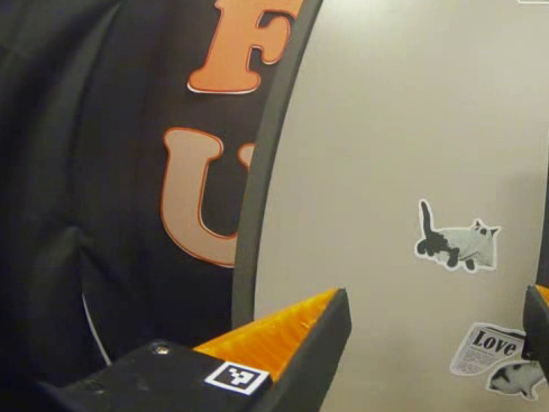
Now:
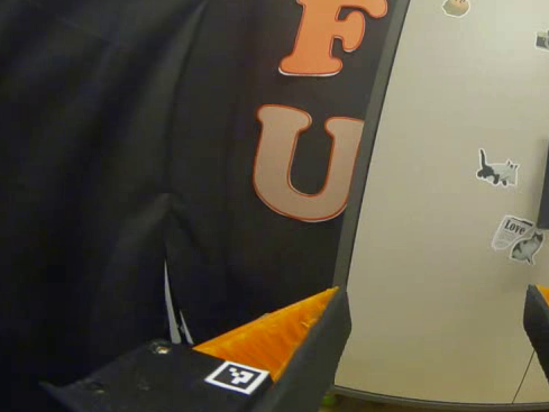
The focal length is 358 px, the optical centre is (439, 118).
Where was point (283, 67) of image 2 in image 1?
[193, 83]
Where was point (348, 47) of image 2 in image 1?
[268, 59]
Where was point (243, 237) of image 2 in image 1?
[158, 281]
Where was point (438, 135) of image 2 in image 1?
[356, 184]
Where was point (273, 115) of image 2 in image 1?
[181, 139]
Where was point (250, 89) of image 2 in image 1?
[158, 107]
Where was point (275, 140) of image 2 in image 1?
[184, 170]
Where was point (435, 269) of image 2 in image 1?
[367, 377]
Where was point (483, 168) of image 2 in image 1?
[429, 236]
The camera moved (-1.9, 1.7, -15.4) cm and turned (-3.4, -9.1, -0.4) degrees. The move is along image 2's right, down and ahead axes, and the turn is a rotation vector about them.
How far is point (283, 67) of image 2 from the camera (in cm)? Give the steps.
Same point in image 1: (193, 83)
Lens distortion: too large to triangulate
Depth by eye ≈ 90.6 cm
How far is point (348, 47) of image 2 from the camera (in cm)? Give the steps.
Same point in image 1: (268, 59)
Lens distortion: too large to triangulate
Depth by eye ≈ 92.5 cm
